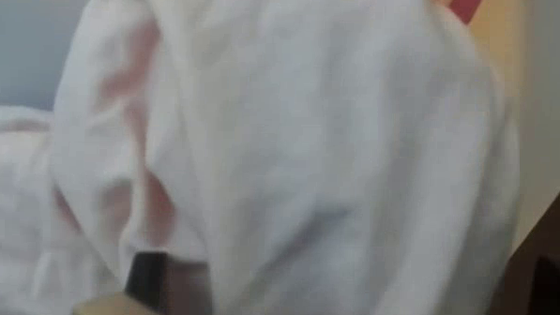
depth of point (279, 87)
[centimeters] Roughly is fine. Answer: 15 cm
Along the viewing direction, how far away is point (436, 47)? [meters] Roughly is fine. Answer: 0.16 m
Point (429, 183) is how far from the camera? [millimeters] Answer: 155 mm
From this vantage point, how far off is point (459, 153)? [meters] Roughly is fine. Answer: 0.16 m
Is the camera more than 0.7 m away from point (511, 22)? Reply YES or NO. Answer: NO
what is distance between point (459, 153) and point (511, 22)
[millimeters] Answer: 169 mm
